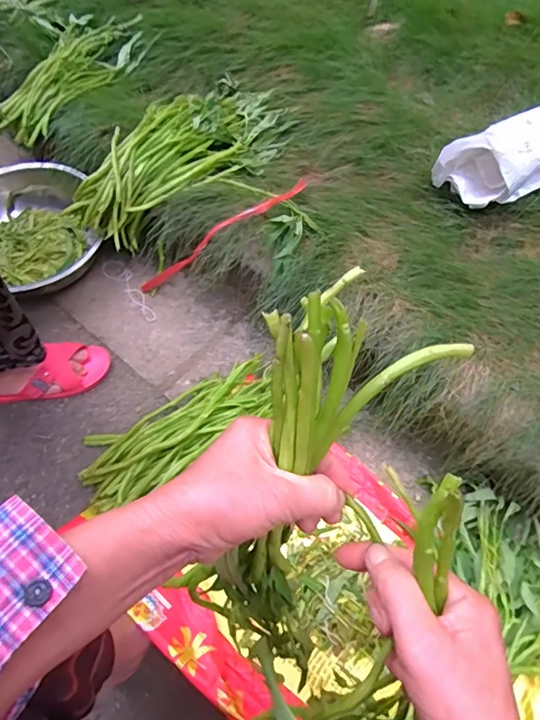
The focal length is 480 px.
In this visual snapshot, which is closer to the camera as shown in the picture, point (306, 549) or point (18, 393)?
point (306, 549)

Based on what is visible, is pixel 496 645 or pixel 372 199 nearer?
pixel 496 645

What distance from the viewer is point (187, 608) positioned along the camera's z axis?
64.1 cm

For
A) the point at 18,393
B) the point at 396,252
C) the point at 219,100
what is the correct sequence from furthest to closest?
1. the point at 219,100
2. the point at 396,252
3. the point at 18,393

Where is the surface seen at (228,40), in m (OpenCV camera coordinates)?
(-0.101, -0.771, 1.149)

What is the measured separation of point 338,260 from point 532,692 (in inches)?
27.41

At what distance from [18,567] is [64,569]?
2.1 cm

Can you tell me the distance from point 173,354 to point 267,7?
956 mm

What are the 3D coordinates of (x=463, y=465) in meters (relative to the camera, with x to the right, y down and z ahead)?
(0.308, 0.168, 0.758)

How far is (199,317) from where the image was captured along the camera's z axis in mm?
936

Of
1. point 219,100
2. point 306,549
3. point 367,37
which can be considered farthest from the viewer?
point 367,37

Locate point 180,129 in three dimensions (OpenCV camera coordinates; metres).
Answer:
(-0.172, -0.440, 0.912)

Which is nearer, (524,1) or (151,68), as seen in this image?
(151,68)

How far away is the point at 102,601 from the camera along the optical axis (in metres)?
0.26

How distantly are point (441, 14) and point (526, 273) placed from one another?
72.9 centimetres

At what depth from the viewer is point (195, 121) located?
0.92m

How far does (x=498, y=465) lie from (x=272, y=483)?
563 millimetres

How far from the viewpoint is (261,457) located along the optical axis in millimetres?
293

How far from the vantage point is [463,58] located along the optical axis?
1140mm

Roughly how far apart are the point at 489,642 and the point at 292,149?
3.233 feet

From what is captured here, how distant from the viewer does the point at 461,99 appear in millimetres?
1101

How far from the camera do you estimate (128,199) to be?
862 mm

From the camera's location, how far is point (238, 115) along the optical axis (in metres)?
1.03
